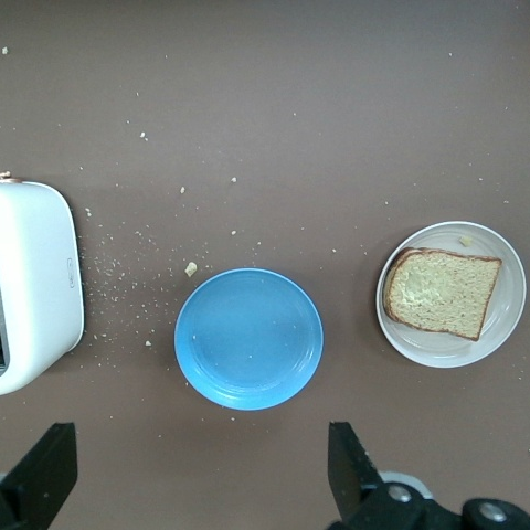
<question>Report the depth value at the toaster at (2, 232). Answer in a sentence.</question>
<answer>The distance from the camera to the toaster is 41.1 centimetres.</answer>
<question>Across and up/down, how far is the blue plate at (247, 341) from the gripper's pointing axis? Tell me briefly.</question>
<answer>Shift 3.3 centimetres to the right and 7.3 centimetres down.</answer>
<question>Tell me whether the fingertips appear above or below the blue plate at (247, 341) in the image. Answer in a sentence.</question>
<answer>In the image, the fingertips are below the blue plate at (247, 341).</answer>
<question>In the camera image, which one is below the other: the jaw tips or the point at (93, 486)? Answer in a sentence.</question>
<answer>In the camera image, the point at (93, 486) is below the jaw tips.</answer>
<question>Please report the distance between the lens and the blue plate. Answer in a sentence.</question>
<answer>The distance between the lens and the blue plate is 58.8 centimetres.</answer>
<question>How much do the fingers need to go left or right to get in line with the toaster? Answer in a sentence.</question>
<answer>The side offset from the fingertips to the toaster works out to 21.1 centimetres to the left.</answer>
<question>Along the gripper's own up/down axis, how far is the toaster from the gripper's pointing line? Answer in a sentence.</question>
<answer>In the wrist camera image, the vertical offset of the toaster from the gripper's pointing line is 7.6 centimetres up.</answer>
